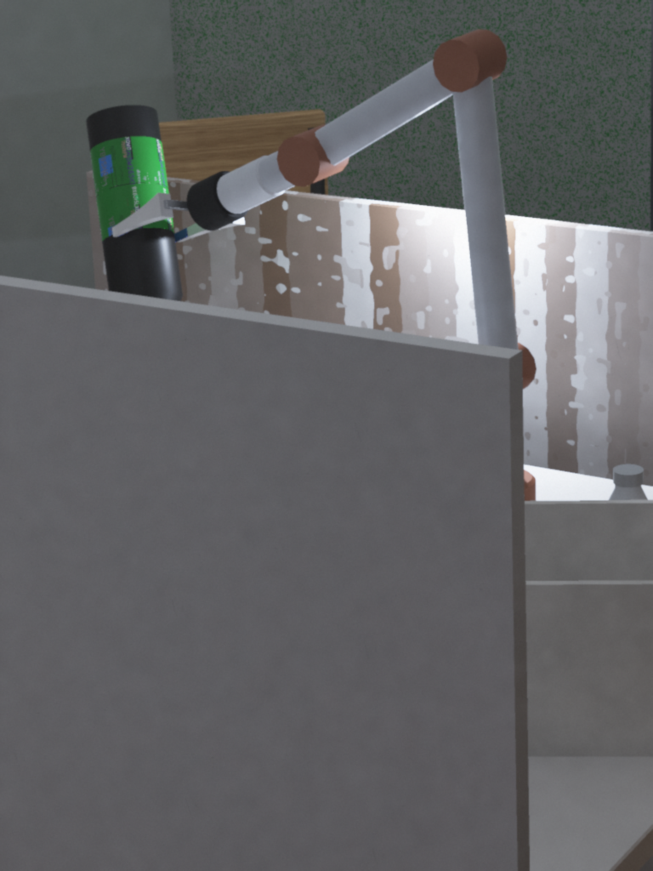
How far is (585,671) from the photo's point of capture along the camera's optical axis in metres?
2.185

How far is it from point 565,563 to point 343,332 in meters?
0.658

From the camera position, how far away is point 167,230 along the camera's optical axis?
2944mm

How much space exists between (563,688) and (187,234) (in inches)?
38.70

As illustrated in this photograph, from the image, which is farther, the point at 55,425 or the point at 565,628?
the point at 565,628

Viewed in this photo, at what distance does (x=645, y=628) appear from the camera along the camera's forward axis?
2.165 metres

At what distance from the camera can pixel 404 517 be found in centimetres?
178.8

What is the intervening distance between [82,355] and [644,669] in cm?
61.2

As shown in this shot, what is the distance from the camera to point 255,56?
625.8 centimetres

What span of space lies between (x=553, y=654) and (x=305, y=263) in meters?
1.044

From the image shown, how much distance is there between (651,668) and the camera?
2179 millimetres

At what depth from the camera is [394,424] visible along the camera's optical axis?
1.766 metres

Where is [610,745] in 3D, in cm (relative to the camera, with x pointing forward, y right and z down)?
(220.8, 25.7, 28.0)

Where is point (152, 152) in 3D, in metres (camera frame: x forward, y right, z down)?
(2.954, -0.210, -0.342)

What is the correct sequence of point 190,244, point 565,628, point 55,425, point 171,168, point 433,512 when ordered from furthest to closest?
point 171,168 → point 190,244 → point 565,628 → point 55,425 → point 433,512

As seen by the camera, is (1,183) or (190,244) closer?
(190,244)

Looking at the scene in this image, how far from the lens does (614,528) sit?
7.681 feet
